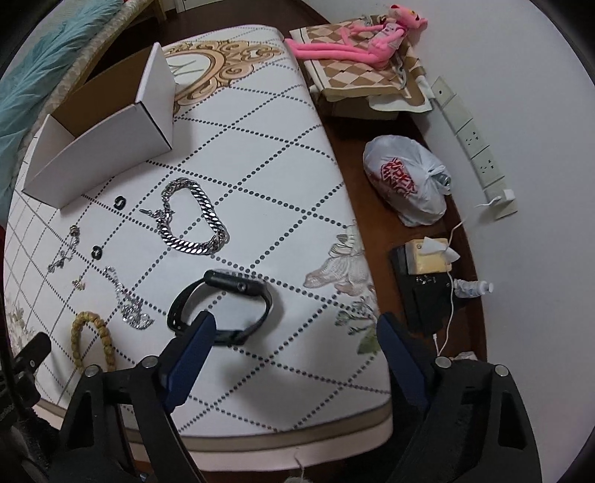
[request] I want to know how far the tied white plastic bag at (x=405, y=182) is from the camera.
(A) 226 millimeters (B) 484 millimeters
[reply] (B) 484 millimeters
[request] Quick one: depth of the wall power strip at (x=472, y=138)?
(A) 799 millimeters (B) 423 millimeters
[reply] (B) 423 millimeters
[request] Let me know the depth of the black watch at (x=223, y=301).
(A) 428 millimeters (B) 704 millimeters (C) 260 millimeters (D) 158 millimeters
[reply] (D) 158 millimeters
